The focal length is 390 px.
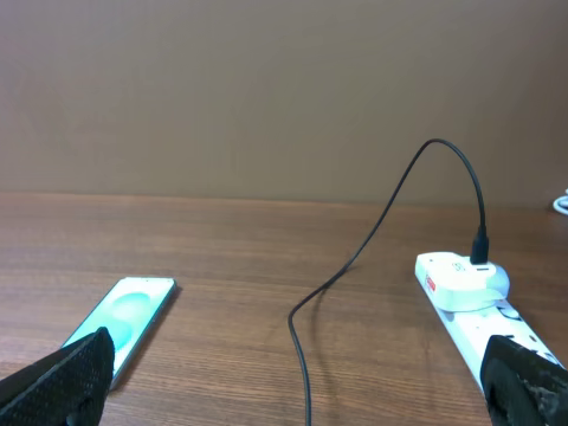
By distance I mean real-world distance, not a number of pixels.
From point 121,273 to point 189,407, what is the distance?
0.227m

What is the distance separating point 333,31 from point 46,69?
46.3cm

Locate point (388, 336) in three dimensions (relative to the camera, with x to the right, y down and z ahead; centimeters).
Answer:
(9.8, 11.6, 35.6)

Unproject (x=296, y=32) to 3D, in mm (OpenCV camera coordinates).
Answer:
(18, -259, 548)

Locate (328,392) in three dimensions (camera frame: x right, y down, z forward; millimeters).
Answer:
(36, 143, 305)

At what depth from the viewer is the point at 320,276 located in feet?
1.481

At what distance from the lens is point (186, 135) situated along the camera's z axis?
64.2 cm

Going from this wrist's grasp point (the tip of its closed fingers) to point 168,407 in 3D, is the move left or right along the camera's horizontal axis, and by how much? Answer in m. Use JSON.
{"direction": "left", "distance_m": 0.092}

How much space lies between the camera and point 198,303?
41.4 cm

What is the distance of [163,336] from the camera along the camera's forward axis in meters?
0.369

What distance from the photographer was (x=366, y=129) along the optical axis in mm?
592

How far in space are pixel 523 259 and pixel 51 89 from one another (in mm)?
752

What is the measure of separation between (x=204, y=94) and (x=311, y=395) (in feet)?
1.557

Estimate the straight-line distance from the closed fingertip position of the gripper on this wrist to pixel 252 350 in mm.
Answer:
271

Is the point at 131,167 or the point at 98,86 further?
the point at 131,167

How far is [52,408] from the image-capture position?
0.075 meters

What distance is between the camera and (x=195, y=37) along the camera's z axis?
22.54 inches

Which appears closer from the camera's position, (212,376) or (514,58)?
(212,376)

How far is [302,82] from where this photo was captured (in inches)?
22.69

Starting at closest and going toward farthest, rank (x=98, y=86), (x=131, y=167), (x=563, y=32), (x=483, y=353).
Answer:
(x=483, y=353) → (x=563, y=32) → (x=98, y=86) → (x=131, y=167)

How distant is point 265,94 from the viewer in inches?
23.34

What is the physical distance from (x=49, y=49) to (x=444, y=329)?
0.691 m

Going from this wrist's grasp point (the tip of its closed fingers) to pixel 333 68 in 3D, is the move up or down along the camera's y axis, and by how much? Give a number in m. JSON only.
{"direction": "up", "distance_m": 0.248}

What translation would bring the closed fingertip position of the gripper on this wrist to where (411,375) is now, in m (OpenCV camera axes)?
(0.103, 0.101, 0.220)

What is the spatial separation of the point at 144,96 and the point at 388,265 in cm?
46.1

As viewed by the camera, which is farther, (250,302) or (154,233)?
(154,233)

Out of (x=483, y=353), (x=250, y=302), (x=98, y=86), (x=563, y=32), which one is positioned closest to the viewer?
(x=483, y=353)
